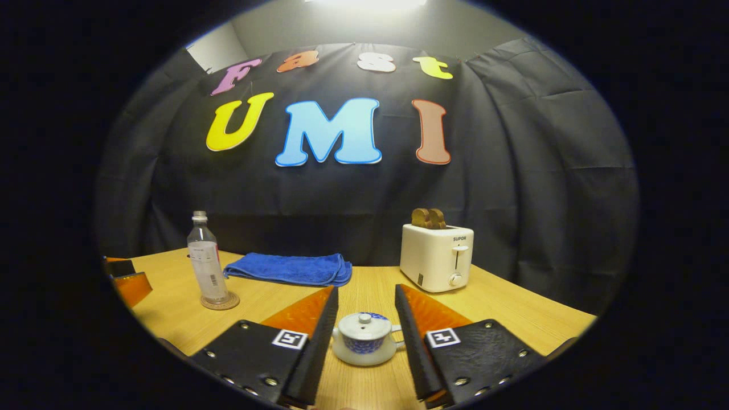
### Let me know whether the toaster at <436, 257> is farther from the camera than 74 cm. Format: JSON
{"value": false}

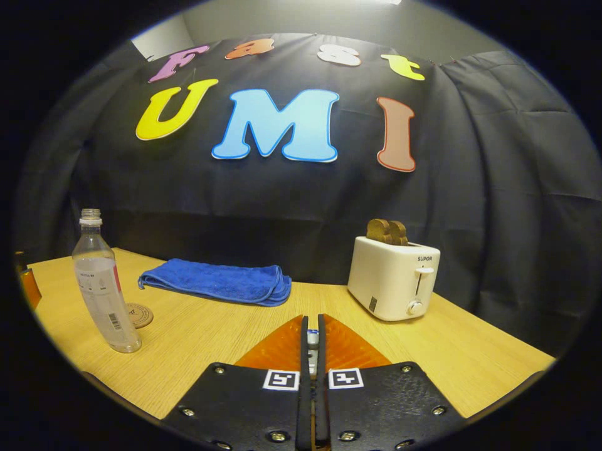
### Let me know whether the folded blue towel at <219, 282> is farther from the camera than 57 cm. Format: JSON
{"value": false}

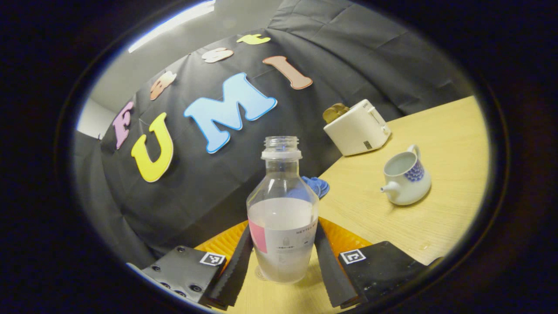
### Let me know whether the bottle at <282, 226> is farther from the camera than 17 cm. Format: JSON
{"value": false}

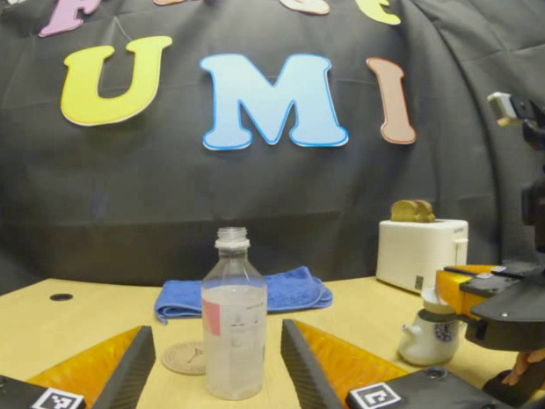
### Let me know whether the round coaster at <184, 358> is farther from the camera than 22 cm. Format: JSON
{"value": true}

